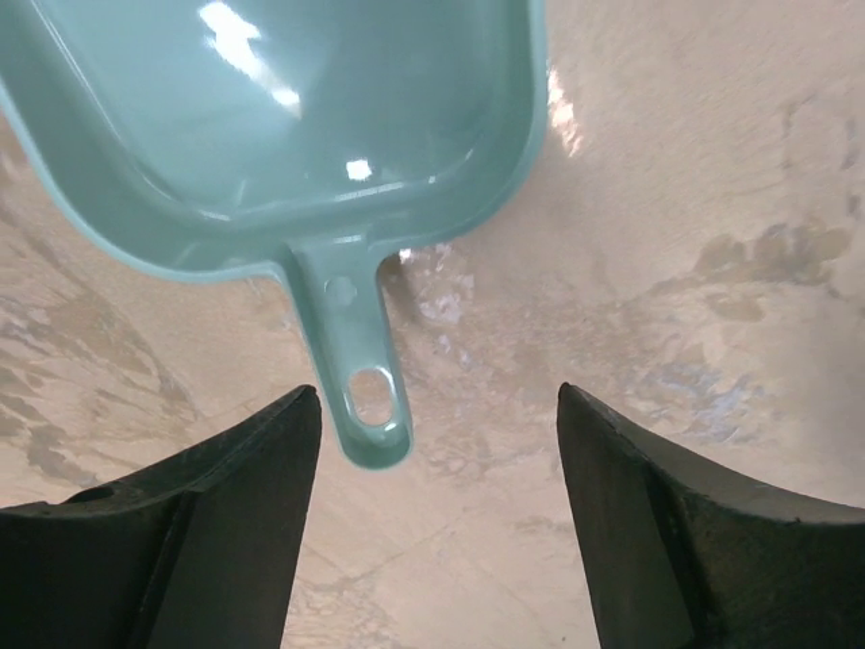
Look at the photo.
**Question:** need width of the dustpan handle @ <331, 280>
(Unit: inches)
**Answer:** 1.0 inches

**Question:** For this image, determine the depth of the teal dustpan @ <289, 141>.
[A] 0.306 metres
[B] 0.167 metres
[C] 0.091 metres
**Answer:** B

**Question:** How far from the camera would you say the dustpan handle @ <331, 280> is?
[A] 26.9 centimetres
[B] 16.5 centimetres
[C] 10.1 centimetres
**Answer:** B

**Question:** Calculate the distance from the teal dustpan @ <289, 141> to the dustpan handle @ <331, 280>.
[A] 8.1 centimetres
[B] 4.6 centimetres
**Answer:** B

